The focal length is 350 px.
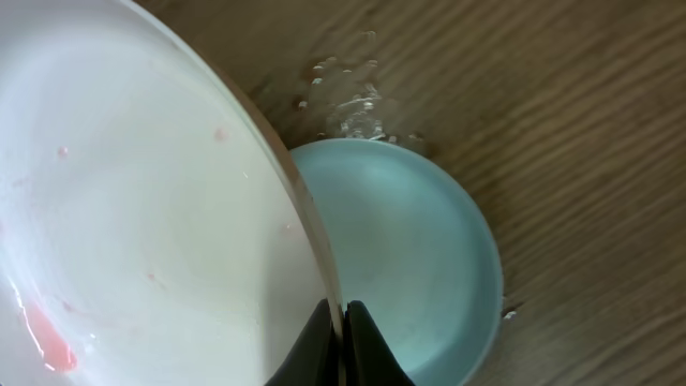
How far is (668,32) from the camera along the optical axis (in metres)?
0.214

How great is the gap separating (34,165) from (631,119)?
318mm

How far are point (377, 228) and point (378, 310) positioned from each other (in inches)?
2.26

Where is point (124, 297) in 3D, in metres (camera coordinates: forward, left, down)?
(0.136, 0.085, 0.042)

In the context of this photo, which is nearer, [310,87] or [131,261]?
[131,261]

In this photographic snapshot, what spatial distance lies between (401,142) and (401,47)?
64mm

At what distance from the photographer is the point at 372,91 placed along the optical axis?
24.0 centimetres

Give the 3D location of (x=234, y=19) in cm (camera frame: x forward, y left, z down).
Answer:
(25.1, 7.7, -12.5)

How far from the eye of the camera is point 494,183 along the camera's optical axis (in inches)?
9.11

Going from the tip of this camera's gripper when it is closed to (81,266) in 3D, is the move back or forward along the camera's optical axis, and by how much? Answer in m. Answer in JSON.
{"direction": "forward", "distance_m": 0.044}

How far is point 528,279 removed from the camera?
9.06 inches

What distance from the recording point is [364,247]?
0.245m

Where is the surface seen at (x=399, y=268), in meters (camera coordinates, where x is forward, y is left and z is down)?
(0.242, -0.041, 0.053)

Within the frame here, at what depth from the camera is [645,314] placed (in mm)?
221

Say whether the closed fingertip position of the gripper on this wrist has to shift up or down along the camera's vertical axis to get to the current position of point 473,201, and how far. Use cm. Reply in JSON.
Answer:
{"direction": "up", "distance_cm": 2.9}

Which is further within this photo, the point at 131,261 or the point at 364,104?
the point at 364,104

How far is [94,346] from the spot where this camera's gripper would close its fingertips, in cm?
11.6

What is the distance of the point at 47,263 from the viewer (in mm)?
141

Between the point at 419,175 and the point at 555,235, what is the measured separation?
98 millimetres

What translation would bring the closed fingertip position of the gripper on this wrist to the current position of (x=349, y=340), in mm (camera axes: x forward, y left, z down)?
(-23, -2, -4)

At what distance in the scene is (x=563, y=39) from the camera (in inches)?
8.75

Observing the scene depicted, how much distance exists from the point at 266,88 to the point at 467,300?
0.204m

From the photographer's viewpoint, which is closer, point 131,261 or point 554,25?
point 131,261

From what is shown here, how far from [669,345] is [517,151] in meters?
0.155

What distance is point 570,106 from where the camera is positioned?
223mm
